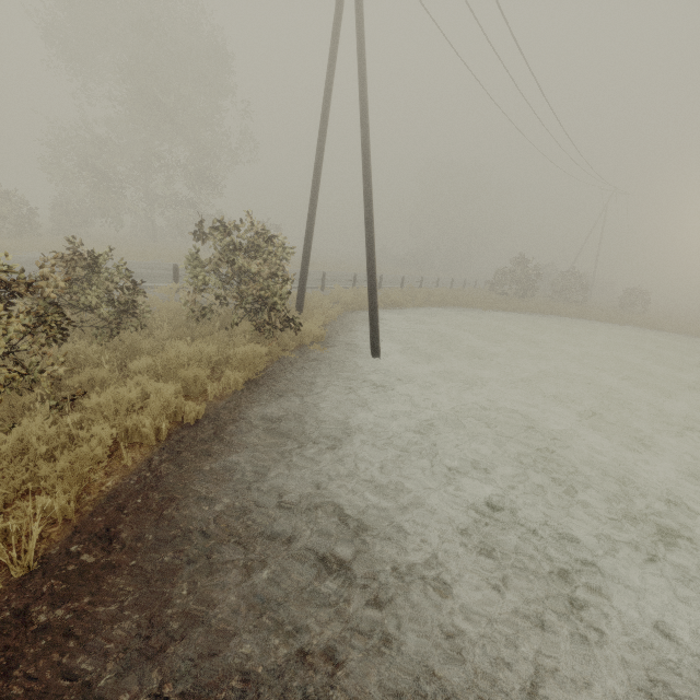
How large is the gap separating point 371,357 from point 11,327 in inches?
290

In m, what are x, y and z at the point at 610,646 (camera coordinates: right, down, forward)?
(2.31, 2.63, 3.10)

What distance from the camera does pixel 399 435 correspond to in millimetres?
5996

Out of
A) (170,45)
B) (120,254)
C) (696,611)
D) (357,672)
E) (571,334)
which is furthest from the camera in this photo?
(170,45)

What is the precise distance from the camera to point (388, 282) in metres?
26.7

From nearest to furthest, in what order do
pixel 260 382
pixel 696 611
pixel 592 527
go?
pixel 696 611 < pixel 592 527 < pixel 260 382

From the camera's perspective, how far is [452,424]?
22.1ft

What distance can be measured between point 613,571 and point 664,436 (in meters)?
5.69

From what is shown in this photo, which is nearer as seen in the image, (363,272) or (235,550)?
(235,550)

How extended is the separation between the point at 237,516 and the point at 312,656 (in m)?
1.55

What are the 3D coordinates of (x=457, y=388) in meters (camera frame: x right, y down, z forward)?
(2.66, 0.96, 8.65)

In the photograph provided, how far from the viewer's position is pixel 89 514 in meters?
3.48

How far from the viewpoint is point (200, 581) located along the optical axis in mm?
3031

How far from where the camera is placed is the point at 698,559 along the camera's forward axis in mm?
4332

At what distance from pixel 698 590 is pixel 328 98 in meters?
12.5

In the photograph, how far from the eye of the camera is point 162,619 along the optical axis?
8.86 ft

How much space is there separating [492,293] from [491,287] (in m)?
2.44

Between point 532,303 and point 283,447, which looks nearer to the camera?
point 283,447

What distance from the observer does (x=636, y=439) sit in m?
7.50

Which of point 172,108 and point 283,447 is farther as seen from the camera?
point 172,108

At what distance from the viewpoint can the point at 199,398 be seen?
5891 millimetres

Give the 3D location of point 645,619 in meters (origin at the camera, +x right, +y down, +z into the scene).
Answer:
(2.88, 2.63, 3.41)

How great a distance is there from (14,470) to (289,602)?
3.24 m
